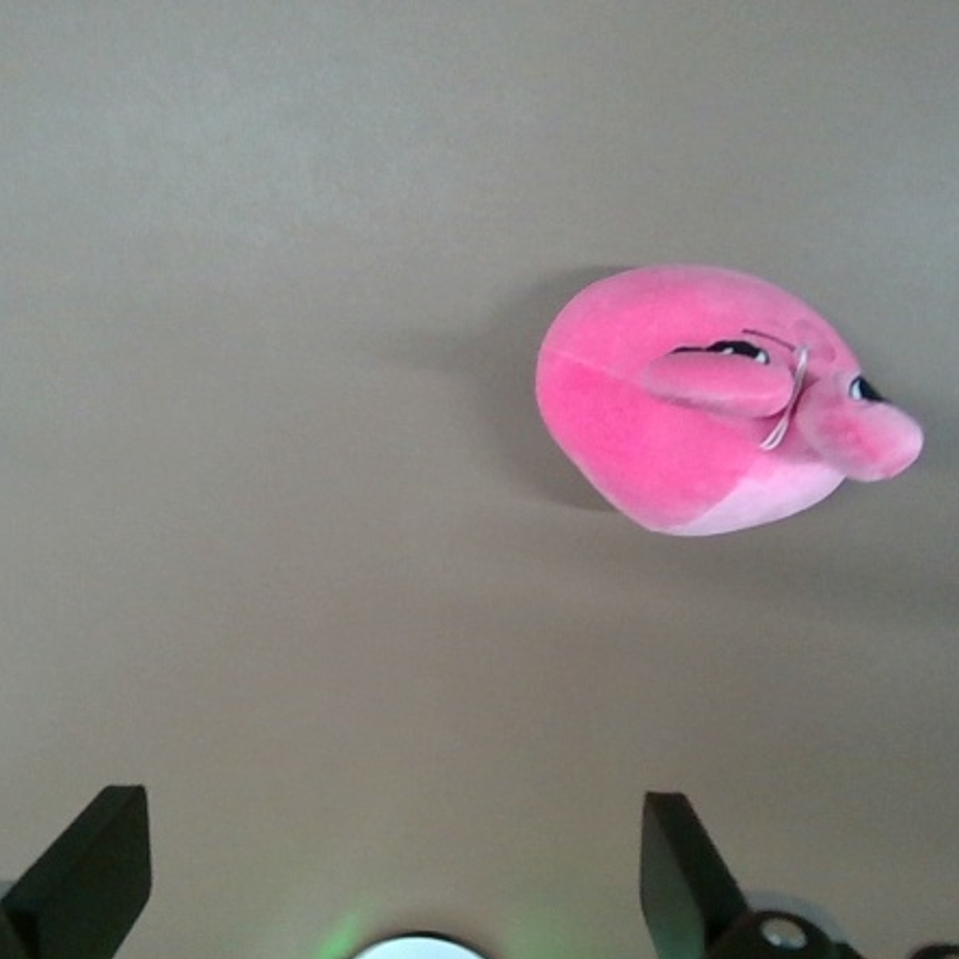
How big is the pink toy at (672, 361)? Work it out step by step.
Actual size: about 16.3 cm
Edges: (602, 281), (802, 508)
Apparent size = sqrt((802 - 602)^2 + (508 - 281)^2) = 303 px
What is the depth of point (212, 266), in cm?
55.1
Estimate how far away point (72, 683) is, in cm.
65.9
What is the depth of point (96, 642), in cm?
64.5
